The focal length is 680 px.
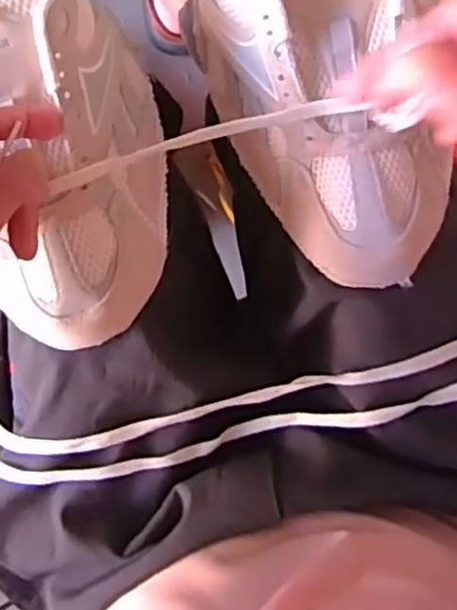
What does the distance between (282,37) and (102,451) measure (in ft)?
0.863

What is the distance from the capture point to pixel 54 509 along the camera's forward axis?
0.453 meters

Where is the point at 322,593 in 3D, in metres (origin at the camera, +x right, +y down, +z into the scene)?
(0.045, 0.136, 0.379)

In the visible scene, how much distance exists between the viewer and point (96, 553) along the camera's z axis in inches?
17.56

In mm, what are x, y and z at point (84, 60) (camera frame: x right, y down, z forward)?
(-77, -131, 341)

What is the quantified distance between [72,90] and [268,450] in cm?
24.8

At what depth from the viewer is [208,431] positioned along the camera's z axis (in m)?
0.439

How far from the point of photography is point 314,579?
0.386 meters

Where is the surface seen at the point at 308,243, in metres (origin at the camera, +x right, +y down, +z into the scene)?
(0.046, -0.039, 0.403)

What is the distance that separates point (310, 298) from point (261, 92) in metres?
0.125

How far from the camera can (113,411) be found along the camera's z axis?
1.364 ft

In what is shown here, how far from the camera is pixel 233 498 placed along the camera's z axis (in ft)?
1.395

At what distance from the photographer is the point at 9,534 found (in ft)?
1.543

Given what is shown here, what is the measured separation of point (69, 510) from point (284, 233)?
21.5cm

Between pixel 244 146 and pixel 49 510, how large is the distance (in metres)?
0.258

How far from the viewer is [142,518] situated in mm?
451

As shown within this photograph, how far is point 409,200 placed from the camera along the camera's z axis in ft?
1.231
